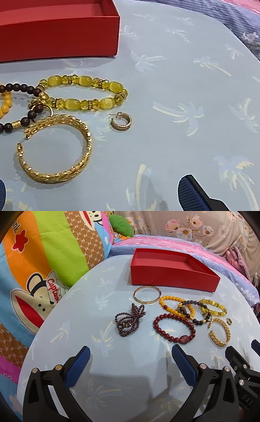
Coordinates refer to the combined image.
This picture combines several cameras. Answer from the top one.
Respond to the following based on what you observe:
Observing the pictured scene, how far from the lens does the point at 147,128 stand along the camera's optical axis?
180 millimetres

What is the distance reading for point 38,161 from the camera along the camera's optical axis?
142mm

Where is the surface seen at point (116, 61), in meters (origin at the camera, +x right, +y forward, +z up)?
(-0.015, 0.248, 0.051)

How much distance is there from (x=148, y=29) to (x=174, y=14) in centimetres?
12.3

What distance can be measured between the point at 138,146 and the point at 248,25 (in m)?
0.548

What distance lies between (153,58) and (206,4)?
36.8 centimetres

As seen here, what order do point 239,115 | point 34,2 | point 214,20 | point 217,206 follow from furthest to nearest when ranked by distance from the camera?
1. point 214,20
2. point 34,2
3. point 239,115
4. point 217,206

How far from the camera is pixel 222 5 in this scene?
50.6cm

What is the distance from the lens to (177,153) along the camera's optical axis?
0.165 meters

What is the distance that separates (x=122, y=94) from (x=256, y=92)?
7.16 inches

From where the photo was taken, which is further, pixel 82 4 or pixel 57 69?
pixel 82 4

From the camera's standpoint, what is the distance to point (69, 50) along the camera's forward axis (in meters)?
0.235

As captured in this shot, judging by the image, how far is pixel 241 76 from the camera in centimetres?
27.0

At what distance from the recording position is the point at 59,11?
370 millimetres

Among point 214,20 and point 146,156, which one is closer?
point 146,156

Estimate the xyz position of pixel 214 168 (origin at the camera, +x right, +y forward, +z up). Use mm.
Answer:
(69, 158, -49)

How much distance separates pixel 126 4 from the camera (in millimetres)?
433

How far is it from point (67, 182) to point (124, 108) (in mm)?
86

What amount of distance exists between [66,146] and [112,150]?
35 millimetres

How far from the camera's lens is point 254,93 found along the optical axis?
24.6 centimetres

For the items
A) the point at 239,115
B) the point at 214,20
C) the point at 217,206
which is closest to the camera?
the point at 217,206

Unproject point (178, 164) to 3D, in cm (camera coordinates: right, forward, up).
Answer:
(3.8, 15.8, -4.4)

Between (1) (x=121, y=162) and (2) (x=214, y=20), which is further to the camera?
(2) (x=214, y=20)
